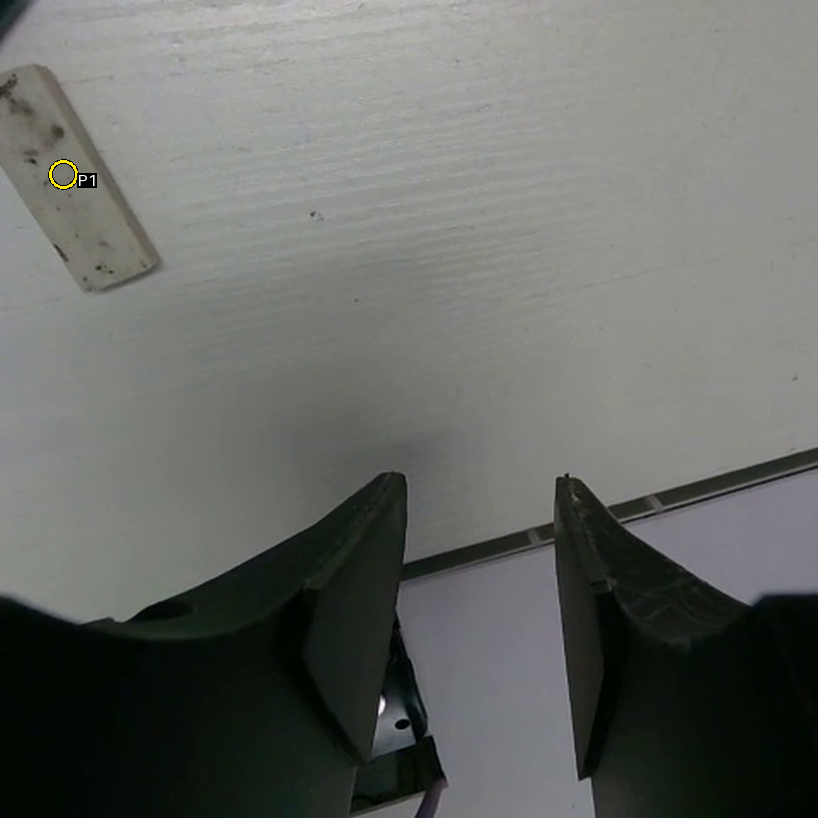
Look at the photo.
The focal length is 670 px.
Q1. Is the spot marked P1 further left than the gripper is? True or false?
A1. true

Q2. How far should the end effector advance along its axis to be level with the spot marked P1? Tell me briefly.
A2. Something like 3.0 inches.

